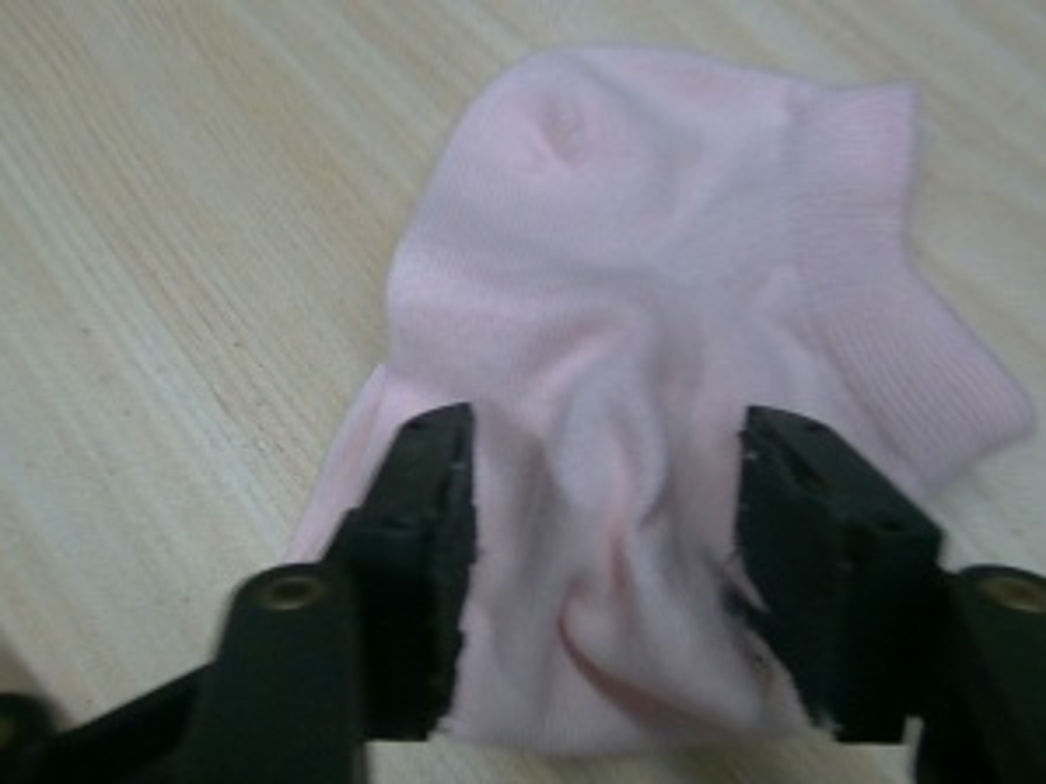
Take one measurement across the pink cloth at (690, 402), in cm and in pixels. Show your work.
Actual size ≈ 11.5 cm
Edges: (564, 752), (807, 80)
Size in pixels = √((807 - 564)² + (752 - 80)²) = 715 px
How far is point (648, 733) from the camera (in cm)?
10.9
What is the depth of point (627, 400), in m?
0.095
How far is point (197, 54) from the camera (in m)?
0.141
